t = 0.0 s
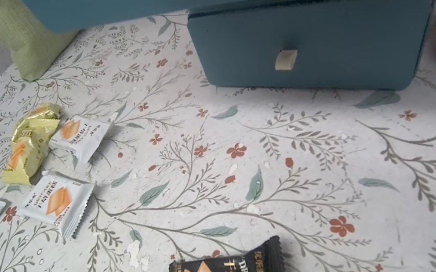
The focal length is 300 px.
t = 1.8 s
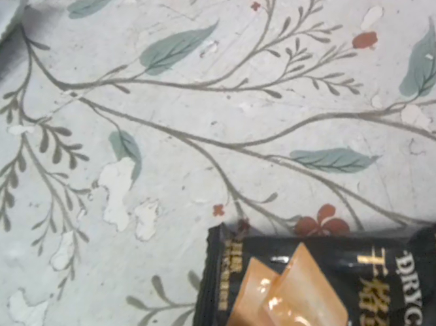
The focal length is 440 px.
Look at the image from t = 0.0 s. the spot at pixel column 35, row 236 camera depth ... 27.3 cm.
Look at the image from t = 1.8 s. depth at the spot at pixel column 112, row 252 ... 15.8 cm.
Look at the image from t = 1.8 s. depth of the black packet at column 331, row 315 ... 10.9 cm.
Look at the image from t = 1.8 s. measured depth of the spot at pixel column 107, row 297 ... 15.3 cm.
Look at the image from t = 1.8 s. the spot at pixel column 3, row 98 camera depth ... 19.8 cm.
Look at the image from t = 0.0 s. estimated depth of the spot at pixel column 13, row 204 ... 31.6 cm.
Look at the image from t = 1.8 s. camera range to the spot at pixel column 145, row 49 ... 18.5 cm.
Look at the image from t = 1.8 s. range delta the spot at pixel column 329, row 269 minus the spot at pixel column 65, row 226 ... -5.5 cm.
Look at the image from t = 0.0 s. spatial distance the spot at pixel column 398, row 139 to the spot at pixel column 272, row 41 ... 12.6 cm.
